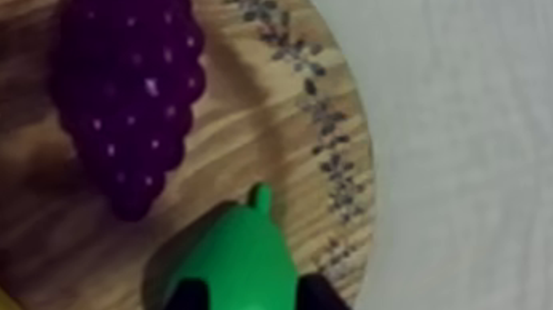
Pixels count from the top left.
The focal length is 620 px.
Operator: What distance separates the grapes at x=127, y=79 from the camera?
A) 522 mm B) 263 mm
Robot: B
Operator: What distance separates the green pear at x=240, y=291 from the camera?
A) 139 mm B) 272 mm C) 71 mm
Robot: B
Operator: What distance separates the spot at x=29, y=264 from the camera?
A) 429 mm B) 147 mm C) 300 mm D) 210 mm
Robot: C
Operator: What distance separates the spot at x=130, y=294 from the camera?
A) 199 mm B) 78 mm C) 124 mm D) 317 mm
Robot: D
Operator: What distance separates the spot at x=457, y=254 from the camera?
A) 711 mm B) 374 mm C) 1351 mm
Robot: B
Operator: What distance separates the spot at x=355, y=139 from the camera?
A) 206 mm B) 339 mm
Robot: B
